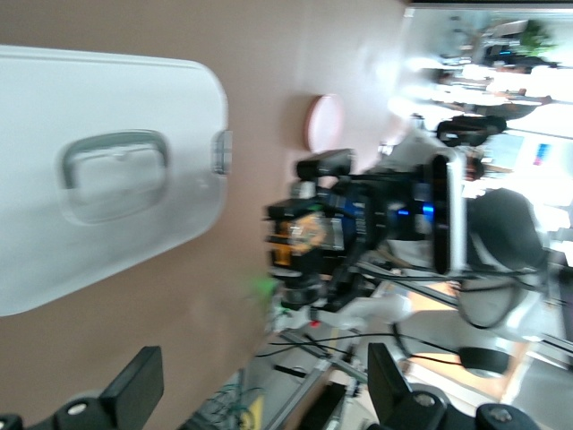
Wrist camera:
The distance between the lens and the white box seen at (108, 170) is 361 mm.
The depth of the orange switch seen at (300, 234) is 285 mm.
The white box seen at (108, 170) and the pink plate seen at (324, 122) are 631 mm apart.
The camera sees the spot at pixel (124, 23) at a depth of 457 mm.
The scene depth at the spot at pixel (261, 332) is 1088 mm.
Between the spot at pixel (363, 247) and the pink plate seen at (324, 122), the one lying at greater depth is the pink plate seen at (324, 122).
The distance of the spot at pixel (261, 332) from the orange switch seen at (300, 234) is about 879 mm.
Measured from the camera, the spot at pixel (177, 350) is 781 mm away.
